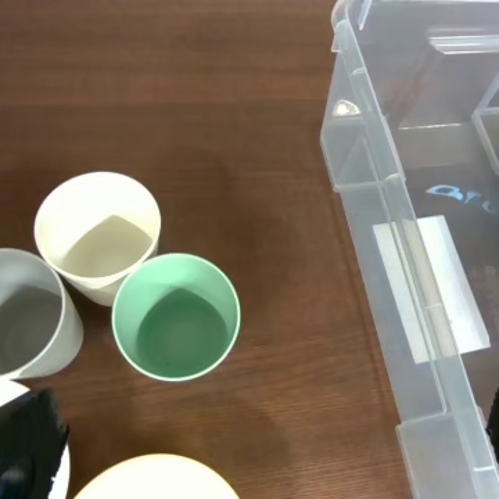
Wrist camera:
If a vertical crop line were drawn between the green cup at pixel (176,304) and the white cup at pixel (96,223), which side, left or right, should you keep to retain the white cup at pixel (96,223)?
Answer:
left
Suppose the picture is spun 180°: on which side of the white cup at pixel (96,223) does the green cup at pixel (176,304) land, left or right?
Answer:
left
